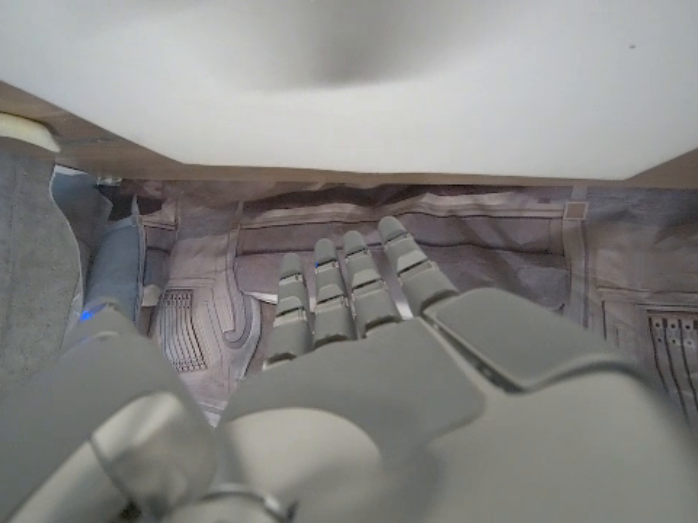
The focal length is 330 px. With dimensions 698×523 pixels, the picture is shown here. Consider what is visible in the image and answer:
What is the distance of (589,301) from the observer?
48.3 cm

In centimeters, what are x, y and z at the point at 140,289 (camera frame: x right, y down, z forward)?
(-53.1, 6.6, 75.8)

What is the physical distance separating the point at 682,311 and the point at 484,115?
1.281ft

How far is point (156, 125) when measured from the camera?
0.360m

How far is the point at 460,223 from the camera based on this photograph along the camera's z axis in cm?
56.3

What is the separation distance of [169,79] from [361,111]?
162mm

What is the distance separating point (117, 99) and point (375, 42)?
0.886ft

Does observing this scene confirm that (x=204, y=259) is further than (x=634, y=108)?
Yes

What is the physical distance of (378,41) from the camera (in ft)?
0.644

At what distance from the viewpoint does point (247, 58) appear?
220 mm

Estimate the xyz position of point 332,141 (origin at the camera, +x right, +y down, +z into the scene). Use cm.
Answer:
(-2.1, -12.2, 36.6)

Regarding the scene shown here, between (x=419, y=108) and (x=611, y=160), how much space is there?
20.8 cm

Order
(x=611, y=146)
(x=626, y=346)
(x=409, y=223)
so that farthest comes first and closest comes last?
(x=409, y=223) → (x=626, y=346) → (x=611, y=146)

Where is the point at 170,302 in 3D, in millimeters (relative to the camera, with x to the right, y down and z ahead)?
(-394, 84, 666)

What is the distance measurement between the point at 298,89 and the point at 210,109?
0.112 meters

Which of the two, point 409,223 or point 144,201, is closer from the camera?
point 409,223

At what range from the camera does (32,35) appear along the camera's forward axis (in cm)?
21.0

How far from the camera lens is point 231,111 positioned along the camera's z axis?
12.21 inches

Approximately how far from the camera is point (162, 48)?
214mm

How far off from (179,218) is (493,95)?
0.658 meters

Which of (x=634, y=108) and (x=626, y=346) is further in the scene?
(x=626, y=346)

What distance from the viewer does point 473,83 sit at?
23.4 centimetres

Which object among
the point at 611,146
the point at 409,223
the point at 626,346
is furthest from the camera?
the point at 409,223
